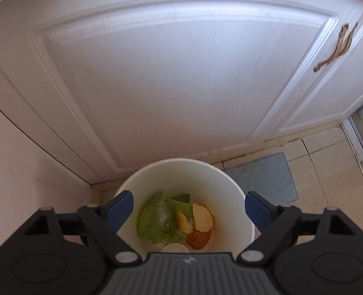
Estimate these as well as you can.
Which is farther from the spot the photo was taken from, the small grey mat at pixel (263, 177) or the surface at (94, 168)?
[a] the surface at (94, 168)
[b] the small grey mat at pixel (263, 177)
[b] the small grey mat at pixel (263, 177)
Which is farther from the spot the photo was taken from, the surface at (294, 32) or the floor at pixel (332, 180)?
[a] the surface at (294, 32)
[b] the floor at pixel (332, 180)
[b] the floor at pixel (332, 180)
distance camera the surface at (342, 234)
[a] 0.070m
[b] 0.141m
[a] 0.070m
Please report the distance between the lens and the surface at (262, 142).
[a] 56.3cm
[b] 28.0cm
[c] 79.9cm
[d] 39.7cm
[c] 79.9cm
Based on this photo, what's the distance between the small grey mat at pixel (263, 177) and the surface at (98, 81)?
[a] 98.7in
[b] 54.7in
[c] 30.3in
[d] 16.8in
[c] 30.3in
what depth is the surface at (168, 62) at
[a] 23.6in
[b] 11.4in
[b] 11.4in
